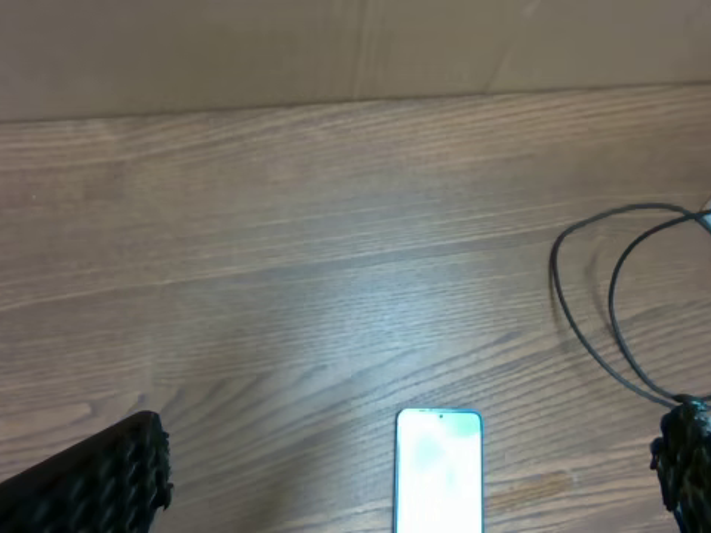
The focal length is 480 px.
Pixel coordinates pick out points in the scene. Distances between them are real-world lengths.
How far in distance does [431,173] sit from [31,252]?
1.192ft

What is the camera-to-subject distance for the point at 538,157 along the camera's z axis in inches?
19.69

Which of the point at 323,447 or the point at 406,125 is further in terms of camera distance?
the point at 406,125

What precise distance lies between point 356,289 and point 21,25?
311 mm

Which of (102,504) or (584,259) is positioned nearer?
(102,504)

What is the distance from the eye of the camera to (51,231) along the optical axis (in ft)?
1.429

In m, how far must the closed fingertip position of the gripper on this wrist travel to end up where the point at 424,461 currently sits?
0.340

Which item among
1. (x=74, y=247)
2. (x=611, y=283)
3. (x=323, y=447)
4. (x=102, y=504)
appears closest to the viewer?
(x=102, y=504)

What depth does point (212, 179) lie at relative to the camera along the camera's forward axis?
46.0 cm

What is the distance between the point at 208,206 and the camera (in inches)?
17.85

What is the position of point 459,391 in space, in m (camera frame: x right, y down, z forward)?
(0.095, 0.114, 0.429)

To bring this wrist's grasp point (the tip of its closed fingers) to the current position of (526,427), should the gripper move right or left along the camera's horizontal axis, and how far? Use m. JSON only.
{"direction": "right", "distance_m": 0.149}

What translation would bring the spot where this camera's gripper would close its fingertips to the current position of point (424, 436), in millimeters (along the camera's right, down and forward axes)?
(52, 112, 314)

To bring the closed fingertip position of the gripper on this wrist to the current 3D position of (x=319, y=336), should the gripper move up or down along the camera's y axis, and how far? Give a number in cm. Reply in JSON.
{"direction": "down", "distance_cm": 2.8}

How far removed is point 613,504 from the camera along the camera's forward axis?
415 millimetres

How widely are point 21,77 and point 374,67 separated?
0.932ft

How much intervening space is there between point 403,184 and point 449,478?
0.902 feet

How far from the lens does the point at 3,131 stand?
1.492 feet

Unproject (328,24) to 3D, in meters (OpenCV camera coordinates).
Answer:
(-0.021, -0.193, 0.386)

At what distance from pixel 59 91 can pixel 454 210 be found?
35.9 cm

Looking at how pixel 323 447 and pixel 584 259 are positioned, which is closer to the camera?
pixel 323 447

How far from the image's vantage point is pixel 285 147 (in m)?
0.476

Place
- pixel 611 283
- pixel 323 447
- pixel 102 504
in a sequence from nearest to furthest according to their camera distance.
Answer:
pixel 102 504 < pixel 323 447 < pixel 611 283

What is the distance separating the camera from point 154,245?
1.444ft

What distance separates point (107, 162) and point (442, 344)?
1.138 ft

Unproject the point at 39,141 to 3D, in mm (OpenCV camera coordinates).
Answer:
(-282, -112, 455)

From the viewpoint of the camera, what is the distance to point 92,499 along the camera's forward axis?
0.238 ft
